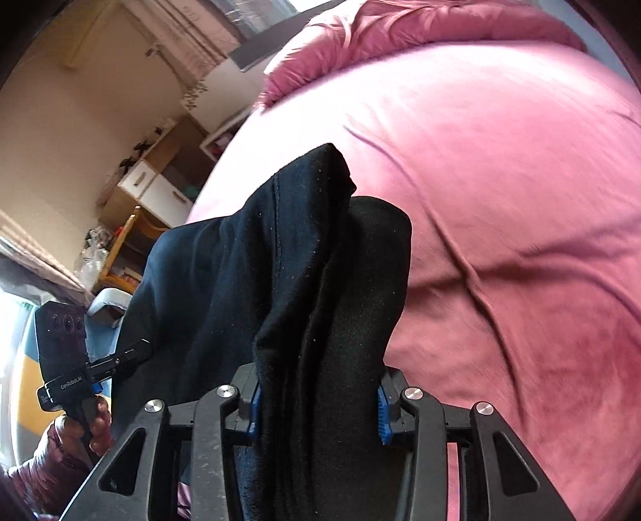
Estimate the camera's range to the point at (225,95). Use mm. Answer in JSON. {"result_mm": 1309}
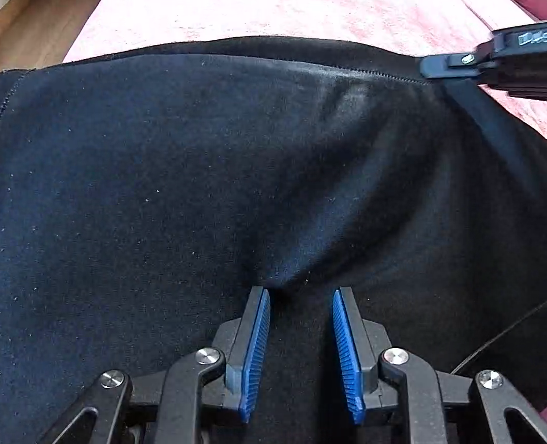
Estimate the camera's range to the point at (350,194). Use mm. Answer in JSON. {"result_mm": 136}
